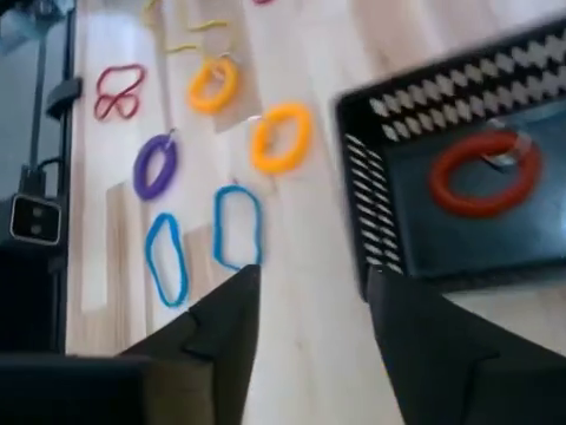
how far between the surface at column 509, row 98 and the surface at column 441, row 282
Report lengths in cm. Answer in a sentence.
Between the surface at column 509, row 98 and the surface at column 441, row 282, the distance is 10.5 centimeters.

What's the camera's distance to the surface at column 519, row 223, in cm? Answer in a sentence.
Measured from the camera, the surface at column 519, row 223 is 19.9 centimeters away.

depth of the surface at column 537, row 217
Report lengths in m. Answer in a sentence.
The surface at column 537, row 217 sits 0.196 meters from the camera.

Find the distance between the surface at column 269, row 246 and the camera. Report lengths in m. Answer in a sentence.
From where the picture was taken, the surface at column 269, row 246 is about 0.267 meters away.

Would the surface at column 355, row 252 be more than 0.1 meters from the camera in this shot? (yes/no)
Yes.

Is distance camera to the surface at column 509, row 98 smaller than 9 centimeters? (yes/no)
No.

